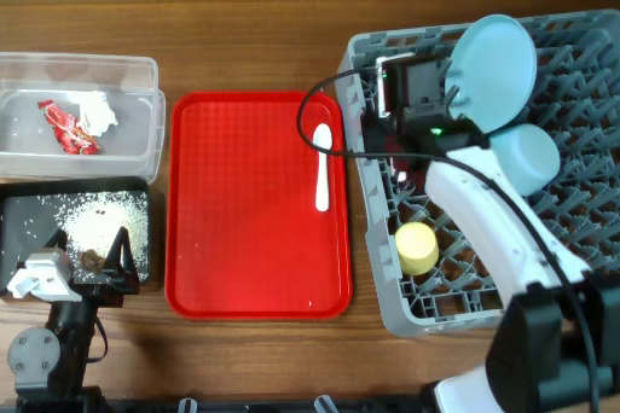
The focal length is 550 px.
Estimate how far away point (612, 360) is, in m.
0.439
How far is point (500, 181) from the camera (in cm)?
52.6
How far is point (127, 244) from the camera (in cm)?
73.3
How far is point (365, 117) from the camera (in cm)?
75.2
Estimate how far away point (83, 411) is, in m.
0.640
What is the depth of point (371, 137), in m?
0.759
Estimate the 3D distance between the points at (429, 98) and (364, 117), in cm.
13.9
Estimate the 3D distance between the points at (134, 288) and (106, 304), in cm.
4.3
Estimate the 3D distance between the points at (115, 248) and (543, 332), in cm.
48.4
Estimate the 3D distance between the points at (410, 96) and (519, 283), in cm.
25.6
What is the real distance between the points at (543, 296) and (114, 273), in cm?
46.4
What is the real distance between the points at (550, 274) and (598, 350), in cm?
8.0
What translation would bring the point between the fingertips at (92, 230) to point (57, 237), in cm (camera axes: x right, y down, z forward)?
-4.9, 1.0, 0.4
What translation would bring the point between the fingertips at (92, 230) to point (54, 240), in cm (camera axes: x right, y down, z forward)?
-5.1, 1.5, -0.1
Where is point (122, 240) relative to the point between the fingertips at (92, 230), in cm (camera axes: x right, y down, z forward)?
4.8, 1.3, -3.0
